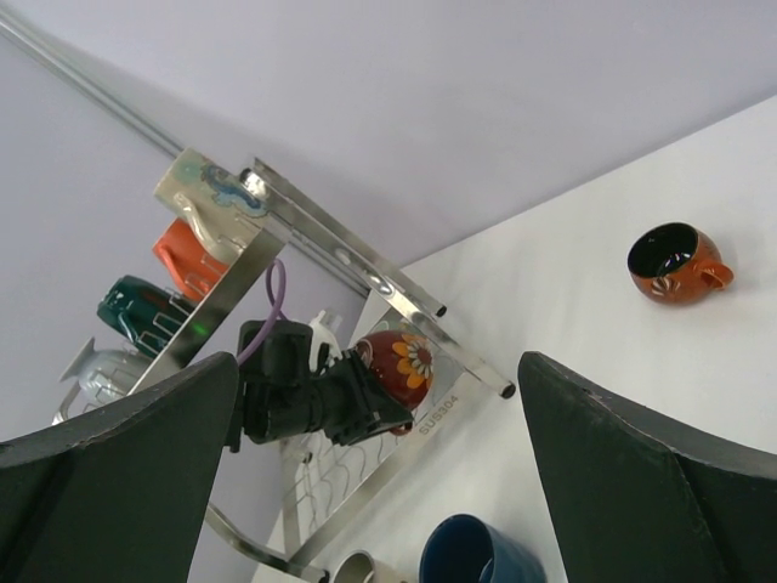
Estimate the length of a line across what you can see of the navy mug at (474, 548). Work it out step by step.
Physical size ~ 9.3 cm
Endpoints: (424, 548), (523, 548)
Apparent size = 523 - 424 = 99 px
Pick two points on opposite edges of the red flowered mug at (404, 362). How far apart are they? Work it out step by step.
Physical size ~ 9.6 cm
Endpoints: (380, 331), (427, 392)
Apparent size = sqrt((427 - 380)**2 + (392 - 331)**2) = 77 px
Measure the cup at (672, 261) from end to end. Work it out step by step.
Physical size ~ 8.8 cm
Endpoints: (652, 230), (698, 299)
Apparent size = sqrt((698 - 652)**2 + (299 - 230)**2) = 83 px
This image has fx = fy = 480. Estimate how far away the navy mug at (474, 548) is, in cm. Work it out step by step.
Depth = focal length * physical size / apparent size = 480 * 9.3 / 99 = 45.1 cm
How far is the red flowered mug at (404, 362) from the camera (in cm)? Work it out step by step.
Depth = focal length * physical size / apparent size = 480 * 9.6 / 77 = 59.8 cm
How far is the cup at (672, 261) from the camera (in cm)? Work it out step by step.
Depth = focal length * physical size / apparent size = 480 * 8.8 / 83 = 50.9 cm
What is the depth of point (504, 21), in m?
0.61
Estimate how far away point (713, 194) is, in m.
0.55
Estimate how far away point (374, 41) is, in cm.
68.4
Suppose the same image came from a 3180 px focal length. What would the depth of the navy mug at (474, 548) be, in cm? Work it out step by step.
Depth = focal length * physical size / apparent size = 3180 * 9.3 / 99 = 298.7 cm
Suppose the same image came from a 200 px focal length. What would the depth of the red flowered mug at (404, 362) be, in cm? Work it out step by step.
Depth = focal length * physical size / apparent size = 200 * 9.6 / 77 = 24.9 cm
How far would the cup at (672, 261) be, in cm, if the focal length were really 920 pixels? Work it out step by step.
Depth = focal length * physical size / apparent size = 920 * 8.8 / 83 = 97.5 cm
